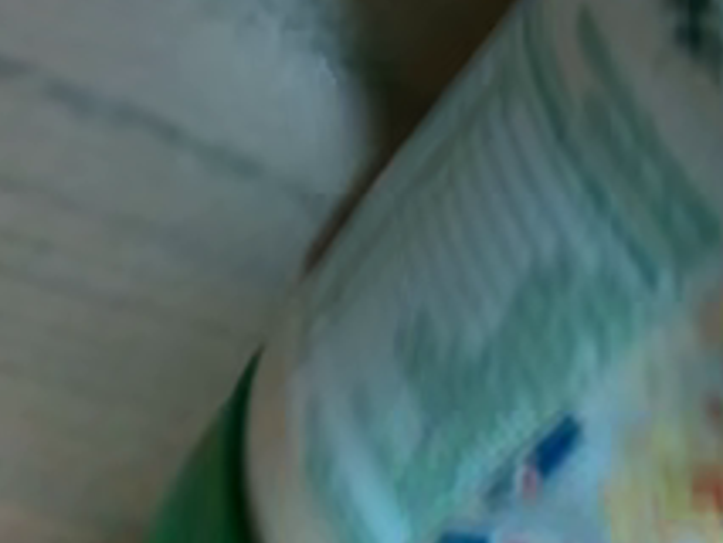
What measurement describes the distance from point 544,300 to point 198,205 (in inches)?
3.08

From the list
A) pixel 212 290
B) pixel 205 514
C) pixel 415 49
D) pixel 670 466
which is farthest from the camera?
pixel 212 290

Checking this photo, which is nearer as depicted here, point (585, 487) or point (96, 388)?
point (585, 487)

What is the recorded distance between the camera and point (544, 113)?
0.239ft

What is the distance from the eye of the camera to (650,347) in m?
0.07

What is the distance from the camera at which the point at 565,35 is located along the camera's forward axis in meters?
0.07

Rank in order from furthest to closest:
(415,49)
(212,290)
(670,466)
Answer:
(212,290) > (415,49) > (670,466)

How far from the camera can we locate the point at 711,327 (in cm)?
6.2

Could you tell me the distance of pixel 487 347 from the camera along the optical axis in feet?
0.24

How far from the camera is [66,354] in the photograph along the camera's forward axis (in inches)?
6.28

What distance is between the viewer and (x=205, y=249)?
145 mm

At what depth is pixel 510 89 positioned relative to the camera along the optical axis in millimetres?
77

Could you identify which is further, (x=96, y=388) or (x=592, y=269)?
(x=96, y=388)

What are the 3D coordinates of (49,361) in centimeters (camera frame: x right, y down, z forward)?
(-4.1, 1.3, 16.1)

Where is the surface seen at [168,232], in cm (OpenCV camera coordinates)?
(-2.3, -0.4, 14.5)

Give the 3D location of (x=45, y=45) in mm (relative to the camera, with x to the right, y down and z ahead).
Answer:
(-33, -24, 135)

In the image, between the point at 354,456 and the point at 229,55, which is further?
the point at 229,55

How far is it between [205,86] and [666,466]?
0.271 ft

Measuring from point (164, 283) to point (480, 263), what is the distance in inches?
3.21

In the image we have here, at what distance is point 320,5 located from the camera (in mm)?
124

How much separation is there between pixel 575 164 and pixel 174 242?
0.08 meters

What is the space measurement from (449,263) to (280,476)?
0.074 feet
